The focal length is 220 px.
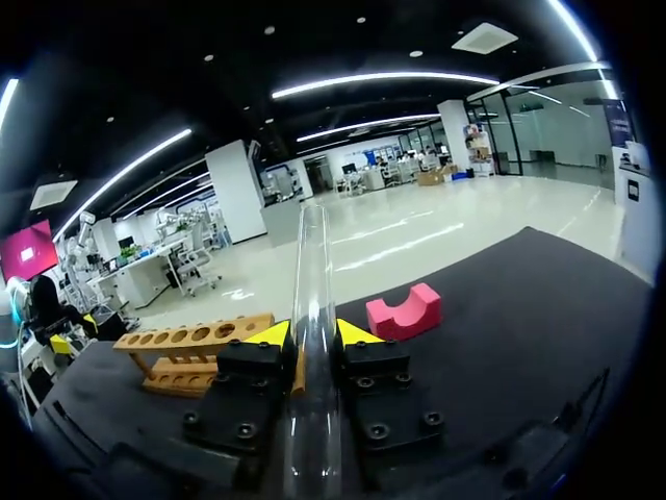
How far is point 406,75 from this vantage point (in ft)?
9.683

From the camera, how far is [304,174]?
16.357 ft

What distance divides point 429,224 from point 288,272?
2069 millimetres

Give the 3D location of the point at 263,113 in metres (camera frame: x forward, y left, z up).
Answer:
(3.432, 1.013, 2.365)

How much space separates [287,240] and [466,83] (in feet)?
18.317

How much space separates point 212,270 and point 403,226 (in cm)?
320.1

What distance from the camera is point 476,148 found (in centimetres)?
421.7

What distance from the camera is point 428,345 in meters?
0.193

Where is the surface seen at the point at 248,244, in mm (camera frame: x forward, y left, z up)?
(4823, 1612, -40)

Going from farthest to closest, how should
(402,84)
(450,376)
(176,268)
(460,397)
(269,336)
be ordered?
(402,84) → (176,268) → (450,376) → (460,397) → (269,336)

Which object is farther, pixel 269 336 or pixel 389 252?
pixel 389 252

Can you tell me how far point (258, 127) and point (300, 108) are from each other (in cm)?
95.5

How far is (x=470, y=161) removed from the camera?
4463 mm

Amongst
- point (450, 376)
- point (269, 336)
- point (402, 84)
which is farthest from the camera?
point (402, 84)

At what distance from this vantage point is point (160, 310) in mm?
2430

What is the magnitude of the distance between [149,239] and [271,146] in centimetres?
427.4

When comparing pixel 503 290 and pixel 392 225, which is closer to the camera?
pixel 503 290

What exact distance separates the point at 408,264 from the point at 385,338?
2001 mm

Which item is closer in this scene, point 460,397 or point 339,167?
point 460,397

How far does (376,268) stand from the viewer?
7.090 ft

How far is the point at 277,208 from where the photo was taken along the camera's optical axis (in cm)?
376.2

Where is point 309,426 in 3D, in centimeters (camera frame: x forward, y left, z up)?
(6.6, 0.4, -7.5)

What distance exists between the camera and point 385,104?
4483mm
